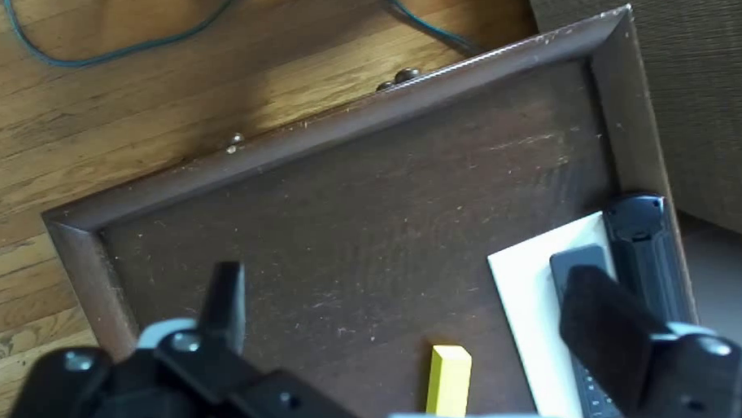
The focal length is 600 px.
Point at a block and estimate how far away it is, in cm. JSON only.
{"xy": [449, 380], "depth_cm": 52.9}
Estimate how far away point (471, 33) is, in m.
1.16
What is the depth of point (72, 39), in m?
1.10
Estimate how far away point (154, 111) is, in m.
1.14
